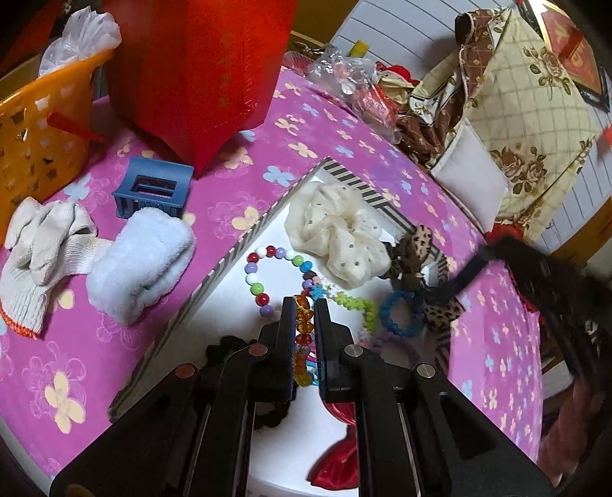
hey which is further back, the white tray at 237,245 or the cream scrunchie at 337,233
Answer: cream scrunchie
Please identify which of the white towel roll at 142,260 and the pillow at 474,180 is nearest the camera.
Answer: white towel roll
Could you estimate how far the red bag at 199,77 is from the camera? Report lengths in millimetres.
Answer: 112
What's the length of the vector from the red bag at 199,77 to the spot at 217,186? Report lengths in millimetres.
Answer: 122
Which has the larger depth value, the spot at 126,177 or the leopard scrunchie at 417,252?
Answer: leopard scrunchie at 417,252
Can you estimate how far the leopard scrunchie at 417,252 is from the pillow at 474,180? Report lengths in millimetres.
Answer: 803
